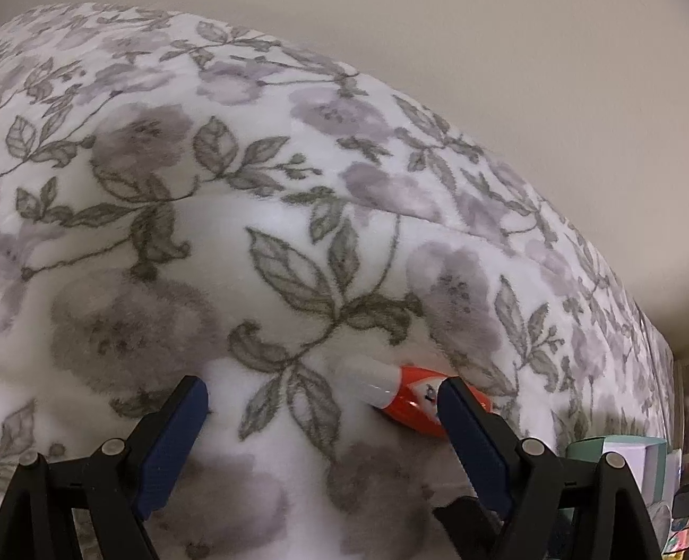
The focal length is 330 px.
Operator: How much further from the camera does point (74, 140) appear to be than point (509, 542)?
Robot: 0.090 m
Operator: Depth of point (188, 437) from the viewer?
Robot: 0.086 m
Operator: Along the viewing direction, how far away is point (286, 312)?
Robot: 0.137 m
Operator: Camera-to-point (126, 350) range?
Robot: 0.104 m
Operator: What is the distance between point (286, 312) and point (442, 478), measured point to point?
Robot: 0.107 m
Operator: How far is point (442, 478) from me, looking through this camera?
Robot: 0.128 m
Operator: Camera distance of point (176, 150)?
Robot: 0.152 m
Operator: what is distance between point (188, 437) and point (176, 150)
Robot: 0.145 m
